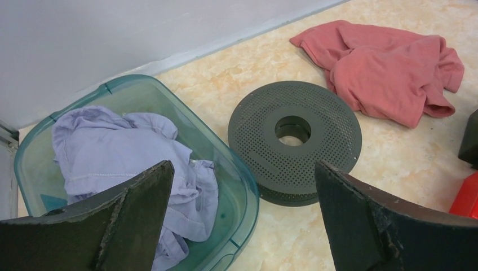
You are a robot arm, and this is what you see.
### From the wrist camera's view, which side of the black round perforated spool faces toward the gripper: left or right?
Left.

### Counting everything to the gripper's right as seen by the camera, is the black round perforated spool one of the things counted?
Yes.

